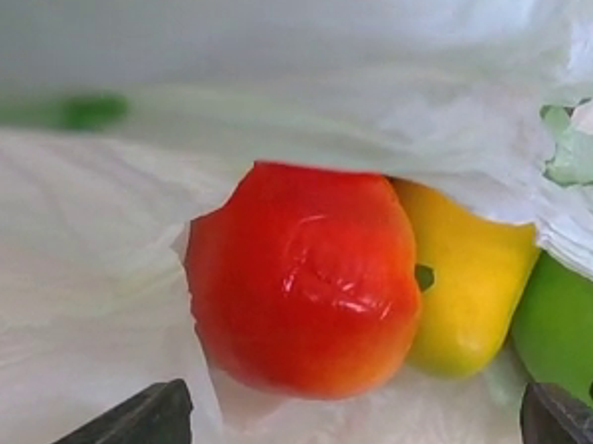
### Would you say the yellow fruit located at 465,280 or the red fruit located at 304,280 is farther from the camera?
yellow fruit

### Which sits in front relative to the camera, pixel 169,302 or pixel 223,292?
pixel 223,292

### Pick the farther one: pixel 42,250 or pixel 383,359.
pixel 42,250

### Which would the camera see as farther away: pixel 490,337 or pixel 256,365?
pixel 490,337

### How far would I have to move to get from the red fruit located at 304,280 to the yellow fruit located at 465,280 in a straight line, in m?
0.064

